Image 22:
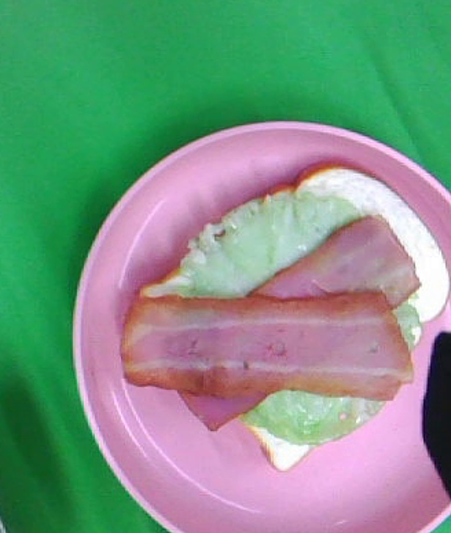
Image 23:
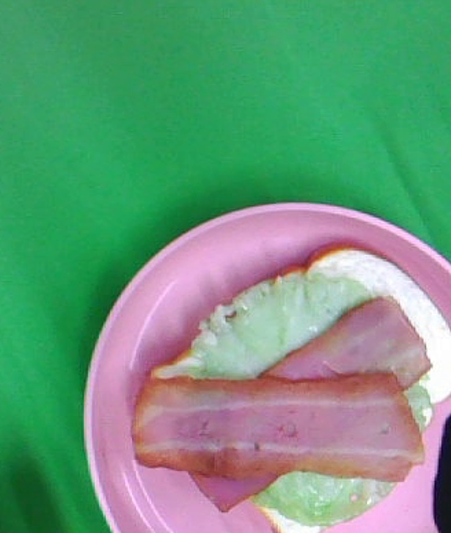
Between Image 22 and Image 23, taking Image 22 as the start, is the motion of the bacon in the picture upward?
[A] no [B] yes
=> A
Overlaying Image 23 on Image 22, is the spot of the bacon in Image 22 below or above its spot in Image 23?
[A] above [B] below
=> A
